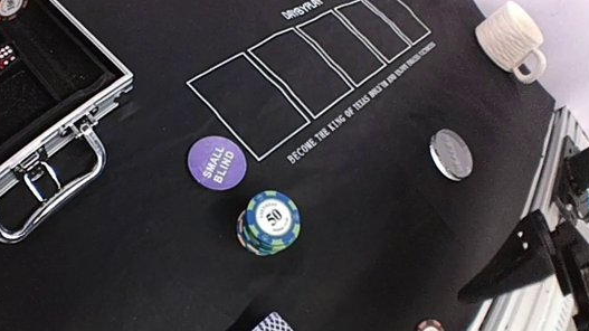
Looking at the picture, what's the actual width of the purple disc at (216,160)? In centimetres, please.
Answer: Looks like 5 centimetres.
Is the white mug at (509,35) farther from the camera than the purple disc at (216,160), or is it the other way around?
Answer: Looks like the white mug.
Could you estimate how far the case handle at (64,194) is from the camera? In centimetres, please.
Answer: The camera is 25 centimetres from the case handle at (64,194).
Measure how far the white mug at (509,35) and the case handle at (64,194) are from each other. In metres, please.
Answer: Around 0.65 metres, point to point.
